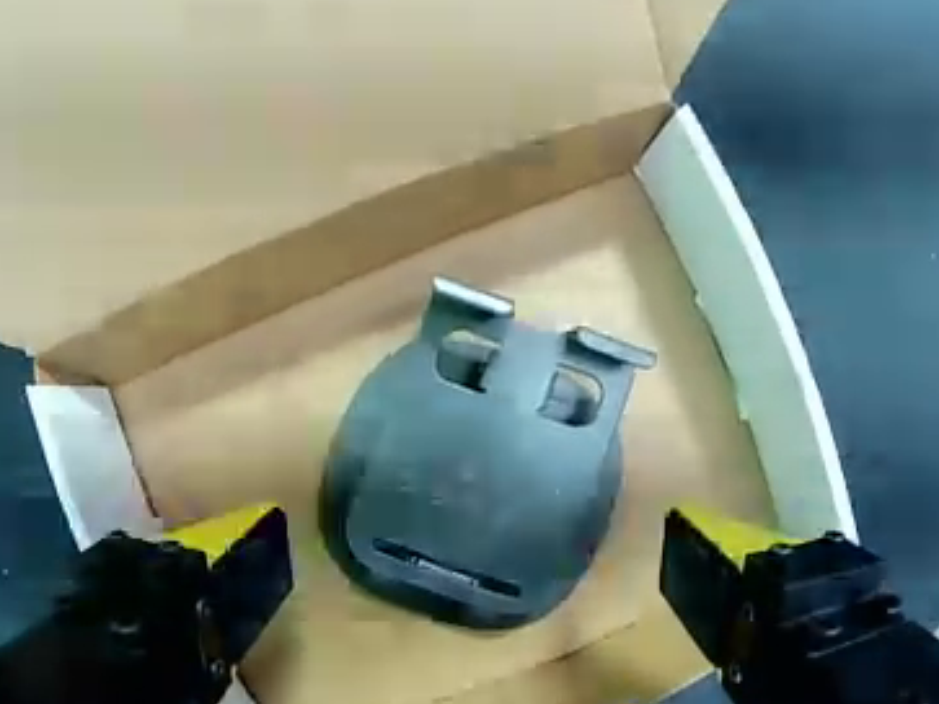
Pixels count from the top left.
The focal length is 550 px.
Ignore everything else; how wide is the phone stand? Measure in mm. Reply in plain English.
About 77 mm across.
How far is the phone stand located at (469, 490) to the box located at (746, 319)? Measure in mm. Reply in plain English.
I'd say 85 mm.
